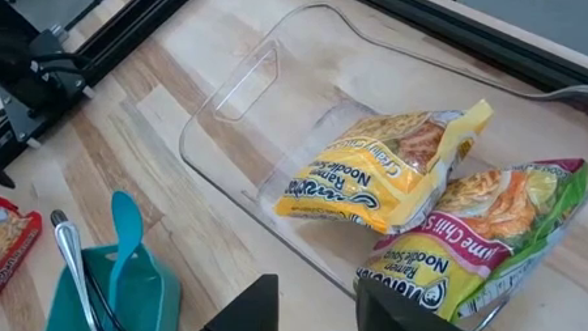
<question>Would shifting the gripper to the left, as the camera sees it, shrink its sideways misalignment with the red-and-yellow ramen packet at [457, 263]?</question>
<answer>no</answer>
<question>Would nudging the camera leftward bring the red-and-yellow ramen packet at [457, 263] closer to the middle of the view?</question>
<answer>no</answer>
